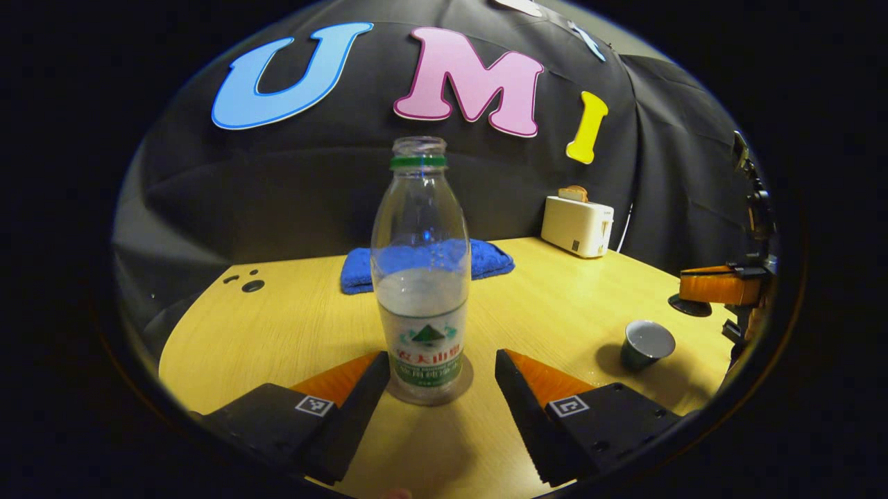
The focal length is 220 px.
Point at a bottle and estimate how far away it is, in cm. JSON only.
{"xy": [420, 248], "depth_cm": 10.8}
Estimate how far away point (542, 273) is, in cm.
42.9
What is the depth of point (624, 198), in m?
0.591
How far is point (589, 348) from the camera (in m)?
0.219
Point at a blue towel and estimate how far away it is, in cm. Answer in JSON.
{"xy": [491, 262], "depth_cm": 41.9}
